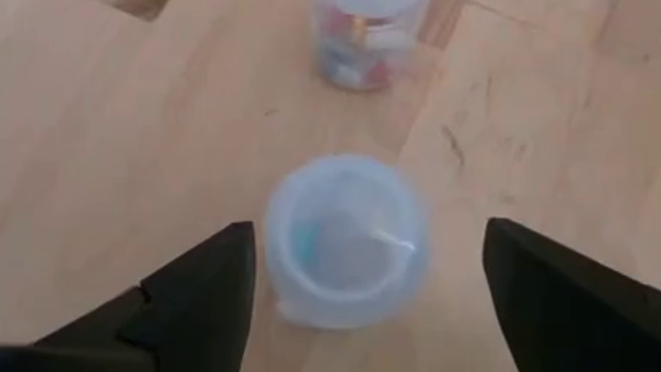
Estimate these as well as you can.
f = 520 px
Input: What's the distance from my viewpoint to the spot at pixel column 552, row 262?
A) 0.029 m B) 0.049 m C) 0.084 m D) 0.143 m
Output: C) 0.084 m
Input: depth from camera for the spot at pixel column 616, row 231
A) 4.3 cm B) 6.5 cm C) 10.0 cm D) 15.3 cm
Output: D) 15.3 cm
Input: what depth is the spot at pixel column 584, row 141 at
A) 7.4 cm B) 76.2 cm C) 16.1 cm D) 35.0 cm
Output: C) 16.1 cm
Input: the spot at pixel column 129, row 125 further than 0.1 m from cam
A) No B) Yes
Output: B) Yes
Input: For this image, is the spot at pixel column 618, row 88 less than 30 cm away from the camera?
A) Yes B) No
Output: A) Yes
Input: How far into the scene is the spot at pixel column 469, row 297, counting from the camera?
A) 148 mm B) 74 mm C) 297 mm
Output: A) 148 mm
